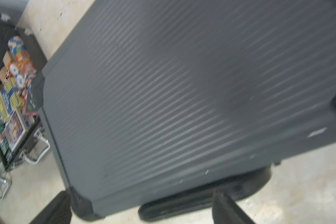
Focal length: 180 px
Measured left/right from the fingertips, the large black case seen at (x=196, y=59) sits 4 cm right.
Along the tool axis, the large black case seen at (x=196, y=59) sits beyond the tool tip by 8 cm.
